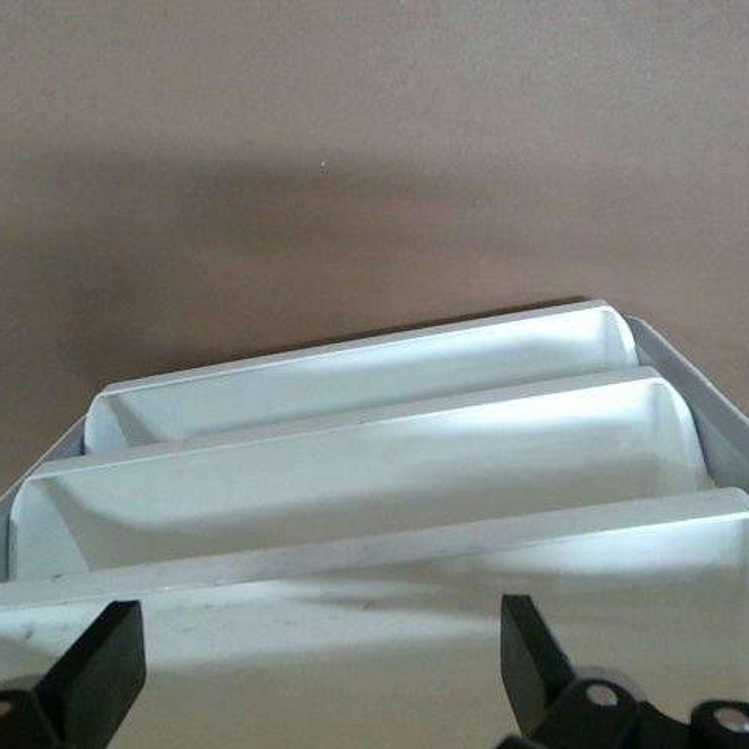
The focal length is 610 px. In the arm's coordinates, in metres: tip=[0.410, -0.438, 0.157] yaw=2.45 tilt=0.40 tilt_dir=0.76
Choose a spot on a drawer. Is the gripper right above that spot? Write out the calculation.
Drawer: pixel (358, 626)
Where the gripper would land: (325, 597)
Offset right in the picture: about 0.008 m
Offset up in the picture: about -0.010 m
Picture right, in the arm's axes = (cos(yaw), sin(yaw)) = (cos(2.45), sin(2.45)) = (-0.770, 0.638)
Picture up, in the arm's axes = (-sin(yaw), cos(yaw)) = (-0.638, -0.770)
Move = offset right * picture right + offset up * picture up = 0.008 * (-0.770, 0.638) + (-0.010) * (-0.638, -0.770) = (0.000, 0.013) m
Goal = tip + move = (0.410, -0.438) + (0.000, 0.013) = (0.410, -0.425) m
Distance to move = sqrt(0.000^2 + 0.013^2) = 0.013 m
Lined up (within 0.02 m)? 0.013 < 0.02, so yes
